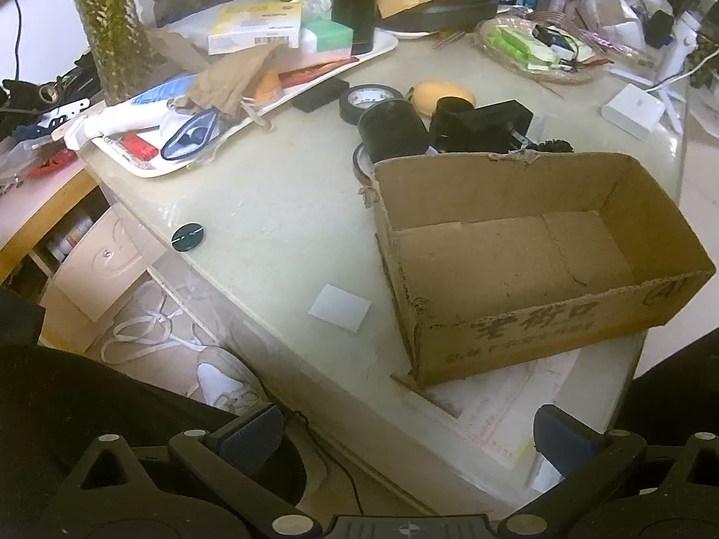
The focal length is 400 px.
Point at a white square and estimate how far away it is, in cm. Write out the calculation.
Position in the image: (340, 307)
Opposite edges: (316, 298), (364, 318)
Apparent span = √((364 - 316)² + (318 - 298)²) = 52 px
Physical span ≈ 3.9 cm
Distance = focal length × physical span / apparent span = 400 × 3.9 / 52 = 30.0 cm
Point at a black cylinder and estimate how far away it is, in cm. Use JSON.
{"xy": [394, 133], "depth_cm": 31.5}
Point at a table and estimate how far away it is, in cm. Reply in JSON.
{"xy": [263, 197], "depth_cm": 33.7}
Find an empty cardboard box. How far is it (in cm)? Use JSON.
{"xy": [519, 266], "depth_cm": 30.9}
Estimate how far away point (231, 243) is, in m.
0.307
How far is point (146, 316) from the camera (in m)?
0.736
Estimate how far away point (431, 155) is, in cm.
25.9
